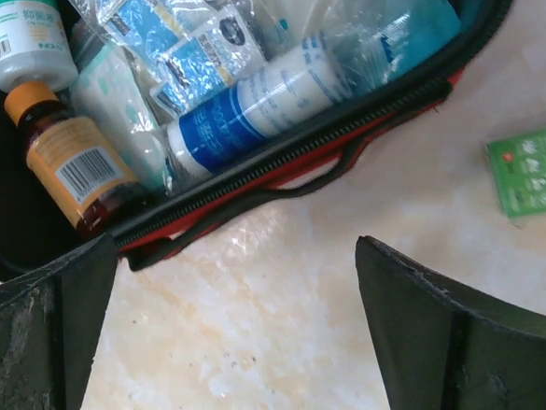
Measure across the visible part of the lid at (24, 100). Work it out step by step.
Real size ≈ 2.7 cm
Endpoints: (6, 111), (48, 87)
Size in the image = √((48 - 6)² + (111 - 87)²) = 48 px
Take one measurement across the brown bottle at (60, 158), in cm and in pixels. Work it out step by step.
Real size ≈ 4.0 cm
Endpoints: (37, 176), (98, 130)
Size in the image = √((98 - 37)² + (176 - 130)²) = 76 px
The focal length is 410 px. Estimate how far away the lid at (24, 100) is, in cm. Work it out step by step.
Depth = focal length × real size / size in the image = 410 × 2.7 / 48 = 23.1 cm
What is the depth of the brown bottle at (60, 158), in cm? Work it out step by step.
Depth = focal length × real size / size in the image = 410 × 4.0 / 76 = 21.6 cm
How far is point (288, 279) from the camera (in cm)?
23.1
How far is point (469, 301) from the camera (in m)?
0.087
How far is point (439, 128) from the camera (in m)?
0.195
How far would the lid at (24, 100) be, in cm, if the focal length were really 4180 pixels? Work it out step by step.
Depth = focal length × real size / size in the image = 4180 × 2.7 / 48 = 235.1 cm
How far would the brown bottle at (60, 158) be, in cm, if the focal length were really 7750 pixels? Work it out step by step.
Depth = focal length × real size / size in the image = 7750 × 4.0 / 76 = 407.9 cm
